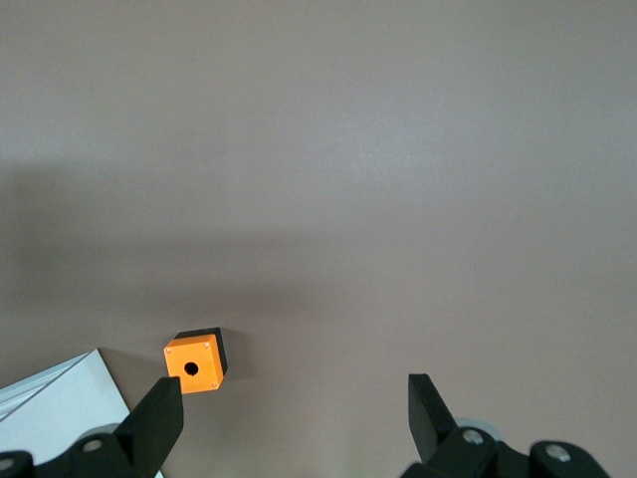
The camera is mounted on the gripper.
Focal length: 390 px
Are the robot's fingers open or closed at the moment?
Open
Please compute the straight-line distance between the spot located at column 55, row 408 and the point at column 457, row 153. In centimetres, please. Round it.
approx. 68 cm
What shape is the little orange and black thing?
Roughly a cube
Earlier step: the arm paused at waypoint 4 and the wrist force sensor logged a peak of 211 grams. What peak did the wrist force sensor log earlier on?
211 grams
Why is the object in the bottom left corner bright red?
The object in the bottom left corner is actually white, not red.
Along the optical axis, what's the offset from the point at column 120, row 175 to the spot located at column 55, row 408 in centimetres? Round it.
approx. -9 cm
